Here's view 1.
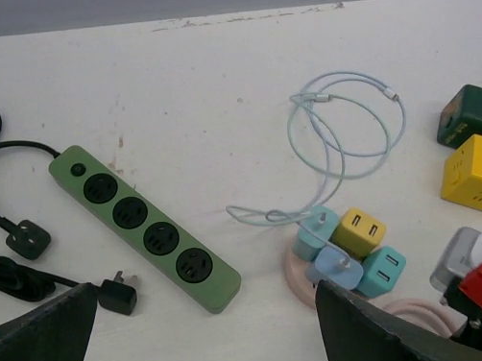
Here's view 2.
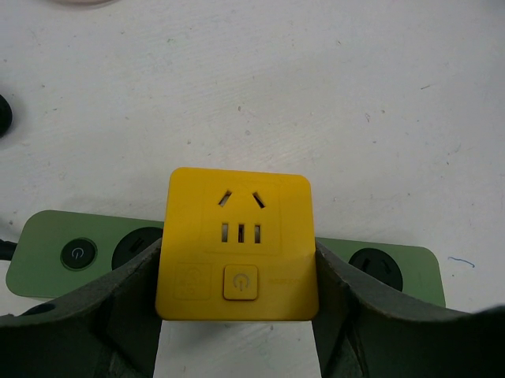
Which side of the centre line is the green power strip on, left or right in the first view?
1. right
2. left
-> 2.
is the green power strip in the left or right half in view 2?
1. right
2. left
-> 2.
